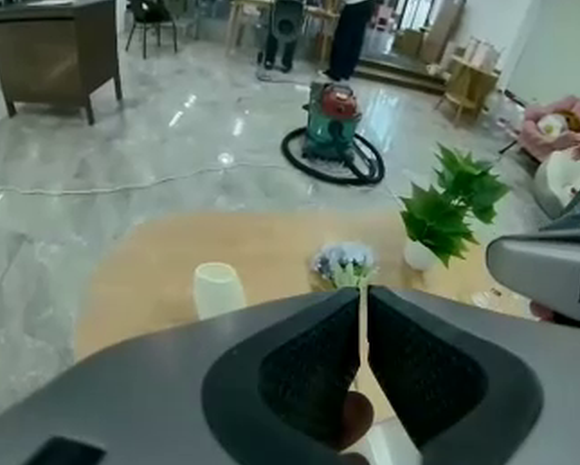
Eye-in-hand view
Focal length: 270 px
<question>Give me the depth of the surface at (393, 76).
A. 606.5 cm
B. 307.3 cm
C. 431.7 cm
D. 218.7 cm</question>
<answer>B. 307.3 cm</answer>
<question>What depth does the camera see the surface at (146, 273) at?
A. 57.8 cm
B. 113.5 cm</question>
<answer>A. 57.8 cm</answer>
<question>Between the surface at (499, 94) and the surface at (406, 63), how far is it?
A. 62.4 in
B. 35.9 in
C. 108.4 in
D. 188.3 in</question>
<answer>A. 62.4 in</answer>
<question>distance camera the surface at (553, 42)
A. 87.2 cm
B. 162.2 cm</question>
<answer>B. 162.2 cm</answer>
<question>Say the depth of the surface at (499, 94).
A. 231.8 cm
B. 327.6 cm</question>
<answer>A. 231.8 cm</answer>
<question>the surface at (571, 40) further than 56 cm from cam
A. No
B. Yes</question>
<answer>B. Yes</answer>
